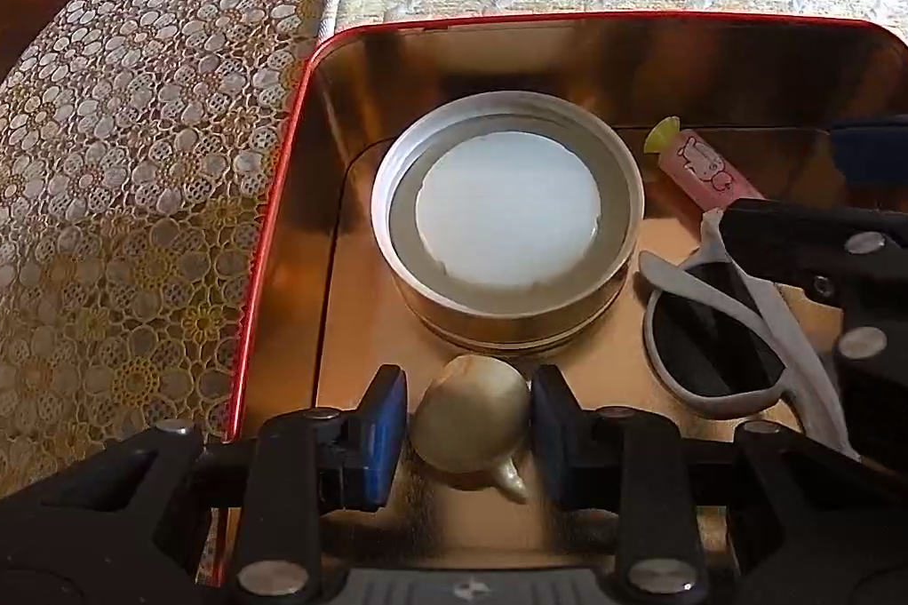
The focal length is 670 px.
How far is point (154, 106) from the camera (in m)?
0.276
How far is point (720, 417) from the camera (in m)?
0.168
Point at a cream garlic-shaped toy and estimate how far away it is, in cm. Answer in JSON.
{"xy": [473, 414], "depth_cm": 13.1}
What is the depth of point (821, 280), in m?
0.108
